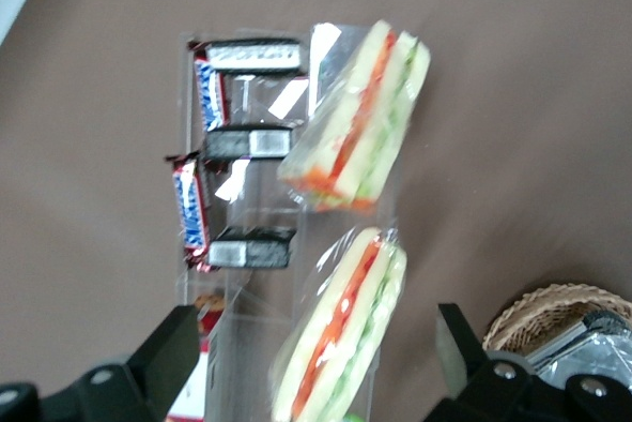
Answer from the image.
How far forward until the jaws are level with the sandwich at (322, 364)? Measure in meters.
0.108 m
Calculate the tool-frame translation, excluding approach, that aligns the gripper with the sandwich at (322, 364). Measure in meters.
Left 0.007 m, then down 0.094 m
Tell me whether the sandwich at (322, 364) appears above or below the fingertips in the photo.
Below
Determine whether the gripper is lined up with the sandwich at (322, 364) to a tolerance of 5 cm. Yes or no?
No
